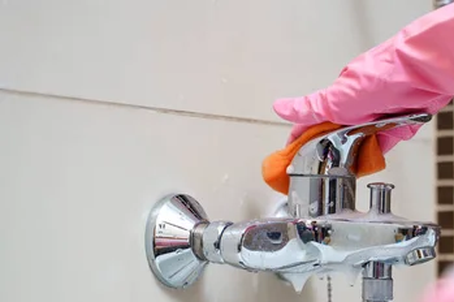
the orange sponge at column 286, row 155 to the faucet handle at column 344, row 146 dist - 4.9 centimetres
the faucet handle at column 344, row 146 tip-to-tip length - 11.0 centimetres
camera depth of the faucet handle at column 344, row 146 - 103.8 centimetres
